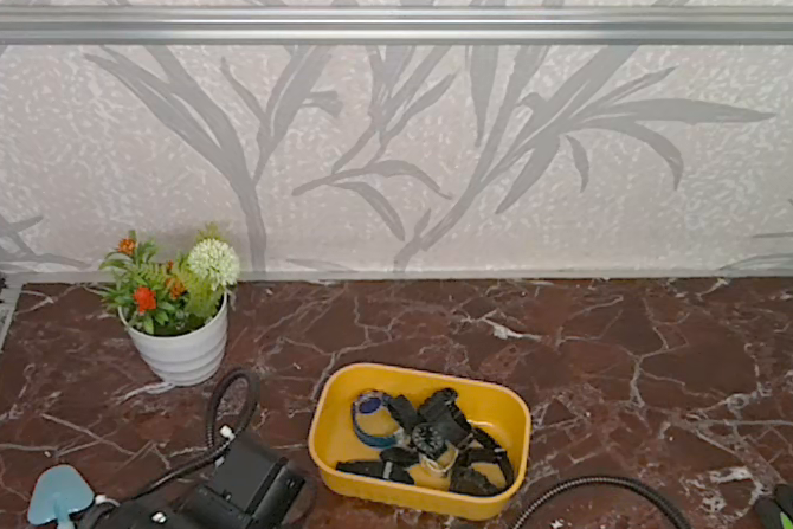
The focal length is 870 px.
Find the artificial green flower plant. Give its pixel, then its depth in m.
(159, 295), 1.004 m
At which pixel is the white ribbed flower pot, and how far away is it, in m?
(192, 355), 1.064 m
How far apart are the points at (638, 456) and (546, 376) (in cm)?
15.5
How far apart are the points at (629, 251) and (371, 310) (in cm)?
38.6
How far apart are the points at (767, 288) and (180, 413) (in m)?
0.828
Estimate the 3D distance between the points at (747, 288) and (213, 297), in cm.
74.2
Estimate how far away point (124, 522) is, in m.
0.578
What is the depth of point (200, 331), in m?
1.032
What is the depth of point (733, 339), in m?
1.170
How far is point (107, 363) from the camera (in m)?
1.137
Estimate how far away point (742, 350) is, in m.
1.159
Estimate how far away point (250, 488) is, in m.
0.631
